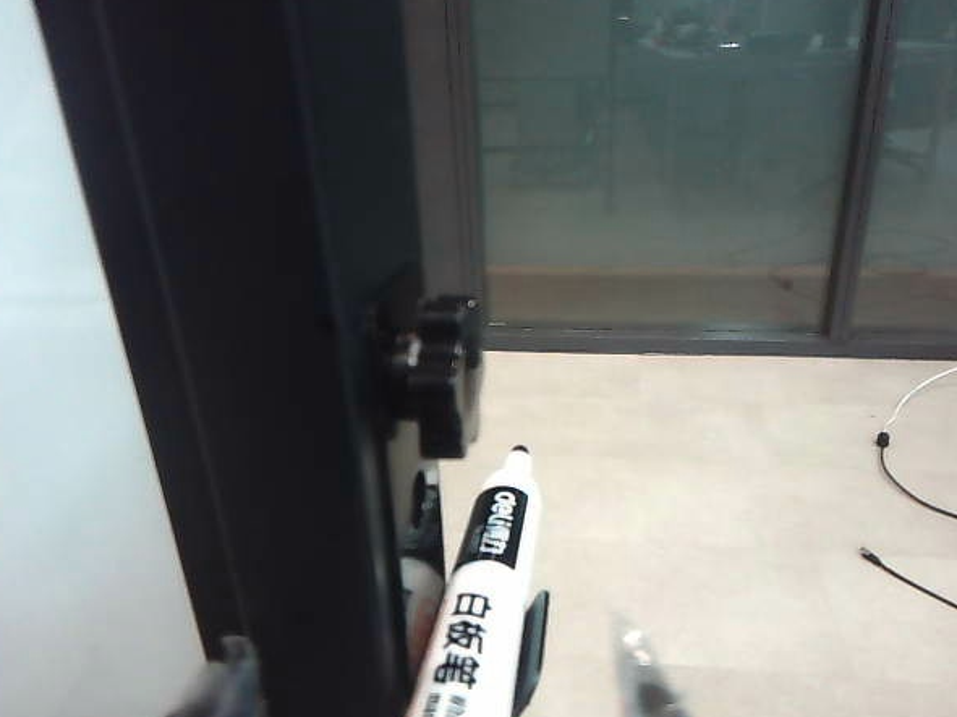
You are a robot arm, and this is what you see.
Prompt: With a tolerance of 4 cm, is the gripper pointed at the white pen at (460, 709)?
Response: yes

